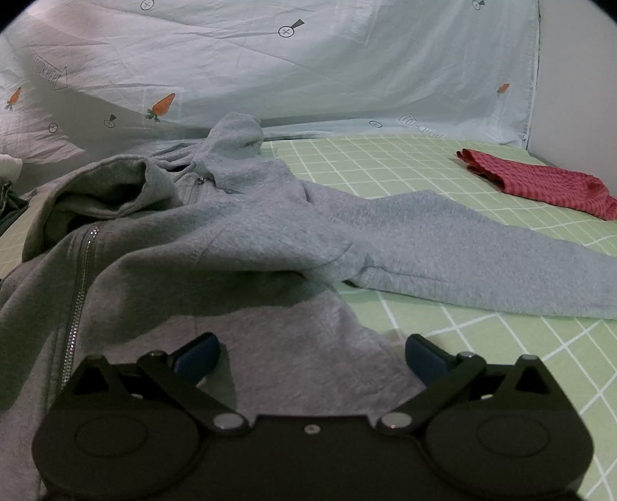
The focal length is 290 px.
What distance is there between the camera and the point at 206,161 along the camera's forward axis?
0.295 m

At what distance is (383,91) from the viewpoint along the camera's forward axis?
1.679ft

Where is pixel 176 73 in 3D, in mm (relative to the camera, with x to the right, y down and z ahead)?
(-254, -361, 388)

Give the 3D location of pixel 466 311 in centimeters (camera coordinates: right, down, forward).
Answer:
(9.4, 2.5, 16.5)

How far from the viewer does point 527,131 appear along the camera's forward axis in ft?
1.996

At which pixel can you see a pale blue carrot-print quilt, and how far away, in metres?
(309,66), 0.439 metres

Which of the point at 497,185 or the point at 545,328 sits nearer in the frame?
the point at 545,328

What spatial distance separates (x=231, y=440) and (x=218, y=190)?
27.5 cm

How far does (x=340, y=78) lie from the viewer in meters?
0.472

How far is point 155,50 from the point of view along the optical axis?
0.350 m

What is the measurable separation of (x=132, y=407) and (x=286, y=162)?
404mm

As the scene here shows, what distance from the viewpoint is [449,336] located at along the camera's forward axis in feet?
0.492

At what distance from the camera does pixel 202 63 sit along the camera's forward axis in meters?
0.390

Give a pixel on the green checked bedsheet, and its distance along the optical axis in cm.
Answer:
(518, 335), 14.6 cm

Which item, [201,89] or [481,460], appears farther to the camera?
[201,89]

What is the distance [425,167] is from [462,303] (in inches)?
11.77

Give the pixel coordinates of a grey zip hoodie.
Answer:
(239,231)

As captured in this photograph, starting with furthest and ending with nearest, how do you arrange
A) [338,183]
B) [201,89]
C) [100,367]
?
[201,89], [338,183], [100,367]

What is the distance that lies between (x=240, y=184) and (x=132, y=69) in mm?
396

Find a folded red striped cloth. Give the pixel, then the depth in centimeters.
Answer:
(540, 185), 34.3 centimeters

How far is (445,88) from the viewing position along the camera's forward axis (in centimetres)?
52.6
